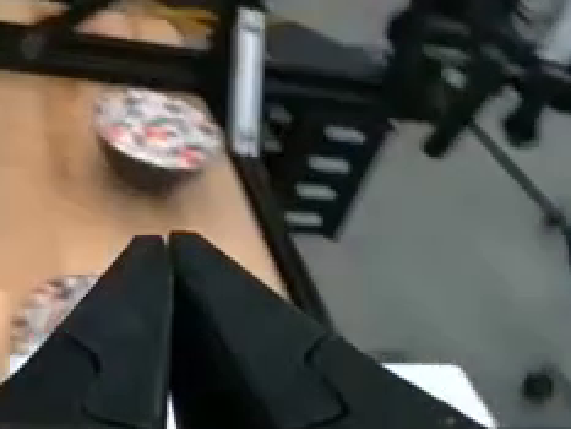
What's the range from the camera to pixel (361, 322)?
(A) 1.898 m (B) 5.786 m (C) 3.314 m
(A)
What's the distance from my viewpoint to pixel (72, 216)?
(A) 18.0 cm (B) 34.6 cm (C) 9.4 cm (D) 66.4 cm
(D)
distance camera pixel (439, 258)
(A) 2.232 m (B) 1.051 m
(A)
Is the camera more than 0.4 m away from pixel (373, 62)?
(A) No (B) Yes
(B)
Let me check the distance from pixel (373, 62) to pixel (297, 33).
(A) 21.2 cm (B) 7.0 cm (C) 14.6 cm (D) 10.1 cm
(D)
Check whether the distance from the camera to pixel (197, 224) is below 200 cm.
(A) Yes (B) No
(A)
